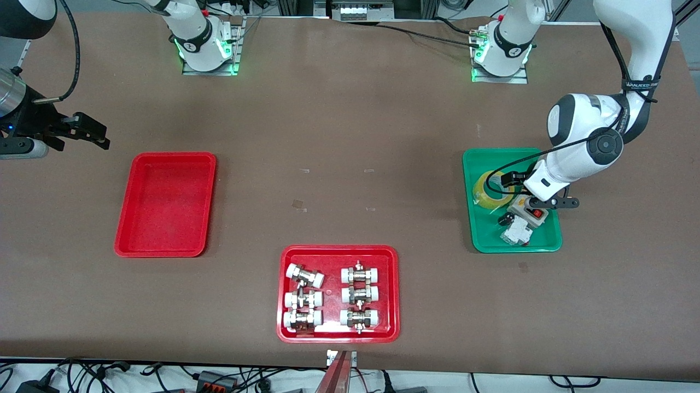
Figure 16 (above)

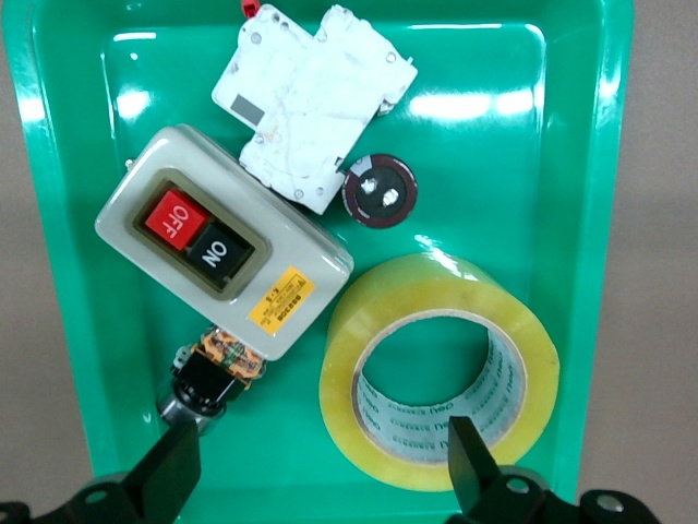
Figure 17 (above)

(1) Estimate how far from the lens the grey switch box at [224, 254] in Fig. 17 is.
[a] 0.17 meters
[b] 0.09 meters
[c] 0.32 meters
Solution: a
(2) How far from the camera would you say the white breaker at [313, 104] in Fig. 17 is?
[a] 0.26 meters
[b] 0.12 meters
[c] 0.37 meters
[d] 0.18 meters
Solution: d
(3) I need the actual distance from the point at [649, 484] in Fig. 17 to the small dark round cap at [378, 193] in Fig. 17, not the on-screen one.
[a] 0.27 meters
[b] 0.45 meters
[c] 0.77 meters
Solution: a
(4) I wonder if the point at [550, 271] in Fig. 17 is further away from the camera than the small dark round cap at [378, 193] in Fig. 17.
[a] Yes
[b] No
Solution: a
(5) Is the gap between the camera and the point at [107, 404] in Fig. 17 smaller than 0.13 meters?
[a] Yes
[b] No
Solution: b
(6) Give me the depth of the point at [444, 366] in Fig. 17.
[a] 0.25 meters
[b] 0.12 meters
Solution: a
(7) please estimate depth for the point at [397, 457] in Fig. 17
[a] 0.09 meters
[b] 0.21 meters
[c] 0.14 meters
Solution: b
